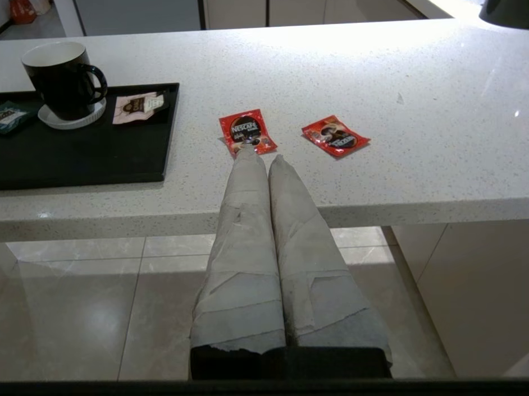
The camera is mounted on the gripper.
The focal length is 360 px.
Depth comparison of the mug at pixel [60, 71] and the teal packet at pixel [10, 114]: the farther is the teal packet.
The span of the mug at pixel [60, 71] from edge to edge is 8.5 cm.
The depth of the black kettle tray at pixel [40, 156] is 50.9 cm.
